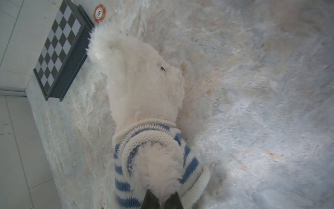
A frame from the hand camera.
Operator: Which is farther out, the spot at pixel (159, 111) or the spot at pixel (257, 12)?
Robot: The spot at pixel (257, 12), I'd say.
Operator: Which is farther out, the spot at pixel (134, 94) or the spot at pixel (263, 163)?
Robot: The spot at pixel (263, 163), I'd say.
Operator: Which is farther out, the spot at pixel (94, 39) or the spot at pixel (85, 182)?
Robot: The spot at pixel (85, 182), I'd say.
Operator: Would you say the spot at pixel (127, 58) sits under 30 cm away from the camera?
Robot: yes
